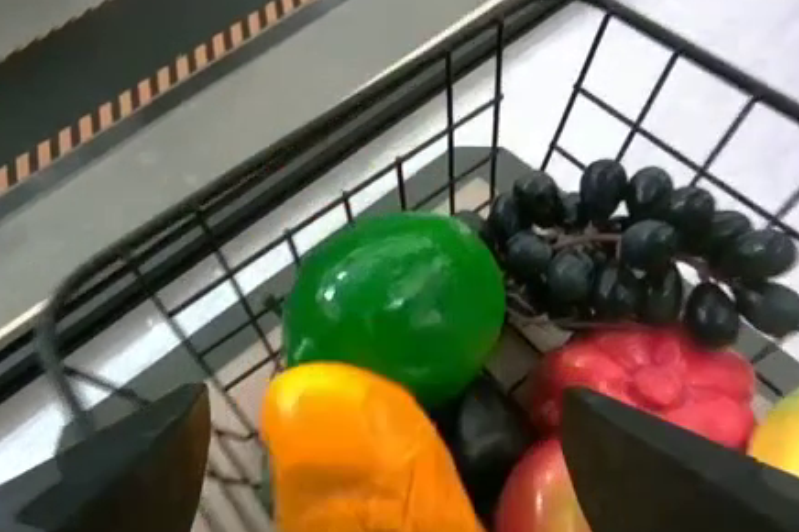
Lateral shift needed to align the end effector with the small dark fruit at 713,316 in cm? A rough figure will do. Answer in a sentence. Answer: To be in line with the small dark fruit at 713,316, the fingertips should slide 12 centimeters right.
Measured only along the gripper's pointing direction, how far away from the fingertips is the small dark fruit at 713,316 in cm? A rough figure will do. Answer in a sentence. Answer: Looking down the gripper's axis, the fingertips are behind the small dark fruit at 713,316 by 9 centimeters.
